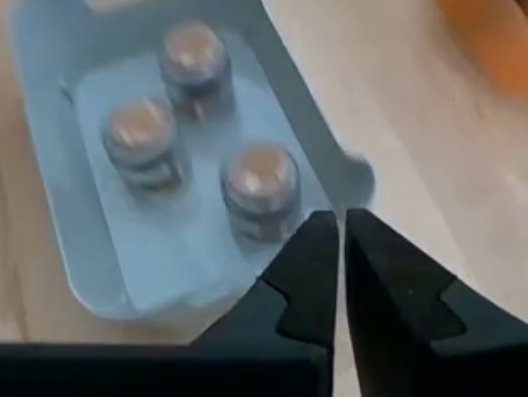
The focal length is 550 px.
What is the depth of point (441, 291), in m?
0.070
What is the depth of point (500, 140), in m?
0.341
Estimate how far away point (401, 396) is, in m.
0.066
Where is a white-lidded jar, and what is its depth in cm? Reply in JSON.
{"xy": [261, 177], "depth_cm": 25.8}
